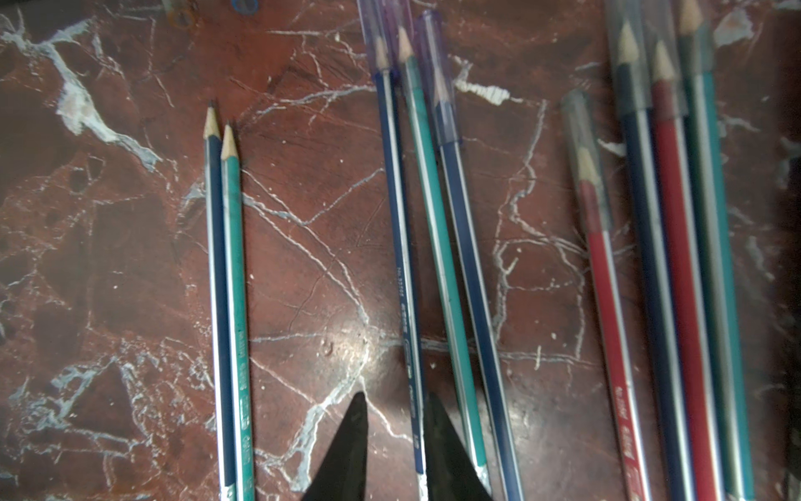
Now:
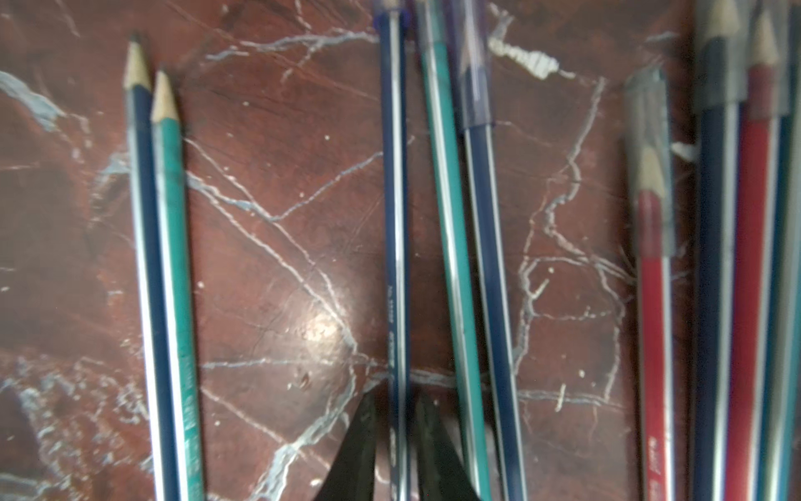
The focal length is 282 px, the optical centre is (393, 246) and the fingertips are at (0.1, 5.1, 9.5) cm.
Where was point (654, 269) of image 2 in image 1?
[598, 242]
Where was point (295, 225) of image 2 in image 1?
[319, 227]
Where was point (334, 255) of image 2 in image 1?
[348, 248]
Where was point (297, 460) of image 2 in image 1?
[325, 418]
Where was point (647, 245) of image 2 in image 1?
[590, 223]
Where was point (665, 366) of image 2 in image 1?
[618, 324]
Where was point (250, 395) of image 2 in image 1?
[288, 363]
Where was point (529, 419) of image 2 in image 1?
[512, 377]
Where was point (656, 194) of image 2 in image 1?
[591, 182]
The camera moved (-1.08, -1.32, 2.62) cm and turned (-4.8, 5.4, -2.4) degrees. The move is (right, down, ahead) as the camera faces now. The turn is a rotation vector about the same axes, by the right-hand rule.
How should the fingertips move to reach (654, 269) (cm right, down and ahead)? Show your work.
Same point in image 1: (598, 242)
Lens distortion: small
Corrected for the turn = (598, 242) rotated by (4.8, -5.4, 2.4) degrees = (561, 227)
Disparity in x = 561 - 654 = -93 px
Pixels from centre = 561 - 393 = 168 px
Depth = (focal length * move right - pixels from centre * move ahead) / disparity = (282 * (-1.08) - 168 * 2.62) / (-93) = (-304.56 - 440.16) / (-93) = -744.72 / (-93) = 8.0 cm
Right of the camera = (x - centre x) * depth / focal length = (654 - 393) * 8.0 / 282 = 7.4 cm
Down from the camera = (y - centre y) * depth / focal length = (269 - 246) * 8.0 / 282 = 0.7 cm
From the fingertips = (right, down, depth) - fingertips = (7.4, 0.7, 8.0) - (0.1, 5.1, 9.5) = (7.3, -4.4, -1.5) cm
Between the fingers? no
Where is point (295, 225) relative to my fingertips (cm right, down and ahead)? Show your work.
Same point in image 1: (319, 227)
Lens distortion: small
Corrected for the turn = (319, 227) rotated by (4.8, -5.4, 2.4) degrees = (290, 198)
Disparity in y = 198 - 225 = -27 px
Pixels from centre = 198 - 246 = -48 px
Depth = (focal length * move down - pixels from centre * move ahead) / disparity = (282 * (-1.32) - (-48) * 2.62) / (-27) = (-372.24 - (-125.76)) / (-27) = -246.48 / (-27) = 9.1 cm
Right of the camera = (x - centre x) * depth / focal length = (295 - 393) * 9.1 / 282 = -3.2 cm
Down from the camera = (y - centre y) * depth / focal length = (225 - 246) * 9.1 / 282 = -0.7 cm
From the fingertips = (right, down, depth) - fingertips = (-3.2, -0.7, 9.1) - (0.1, 5.1, 9.5) = (-3.3, -5.8, -0.4) cm
Between the fingers? no
